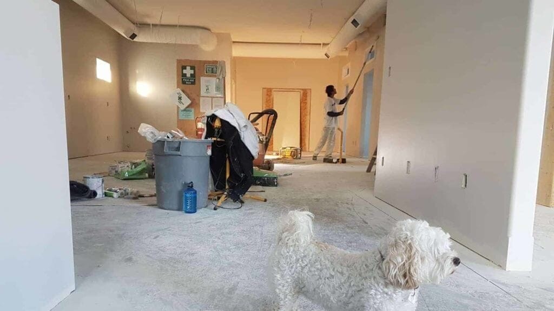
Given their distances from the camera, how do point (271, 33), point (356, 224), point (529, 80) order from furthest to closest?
point (271, 33) → point (356, 224) → point (529, 80)

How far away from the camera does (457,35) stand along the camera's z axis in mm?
1999

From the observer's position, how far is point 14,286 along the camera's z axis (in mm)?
1014

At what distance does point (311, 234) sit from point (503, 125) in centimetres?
136

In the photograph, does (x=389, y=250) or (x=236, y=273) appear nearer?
(x=389, y=250)

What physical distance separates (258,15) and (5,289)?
665 centimetres

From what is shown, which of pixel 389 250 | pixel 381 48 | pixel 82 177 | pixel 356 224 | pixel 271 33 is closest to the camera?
pixel 389 250

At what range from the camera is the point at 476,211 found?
5.90ft

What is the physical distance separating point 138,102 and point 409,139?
786 centimetres

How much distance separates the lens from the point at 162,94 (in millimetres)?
8141

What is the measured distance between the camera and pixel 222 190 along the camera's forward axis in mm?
3006

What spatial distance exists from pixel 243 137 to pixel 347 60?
7846 mm

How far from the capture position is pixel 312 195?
3352 millimetres

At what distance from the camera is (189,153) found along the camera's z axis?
248cm

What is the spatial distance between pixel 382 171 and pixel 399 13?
1692 mm

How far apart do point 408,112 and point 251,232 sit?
1867mm

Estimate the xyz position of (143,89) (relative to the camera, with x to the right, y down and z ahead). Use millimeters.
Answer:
(-3932, -1930, 8195)

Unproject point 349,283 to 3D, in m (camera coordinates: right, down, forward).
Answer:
(0.25, 0.44, 0.95)

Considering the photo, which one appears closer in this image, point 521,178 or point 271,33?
point 521,178

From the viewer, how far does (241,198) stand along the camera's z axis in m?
3.06

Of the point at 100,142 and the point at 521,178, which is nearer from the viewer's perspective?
the point at 521,178

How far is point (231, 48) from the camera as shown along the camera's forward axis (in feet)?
26.0

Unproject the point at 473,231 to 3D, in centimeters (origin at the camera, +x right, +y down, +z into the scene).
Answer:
(129, 50, 184)
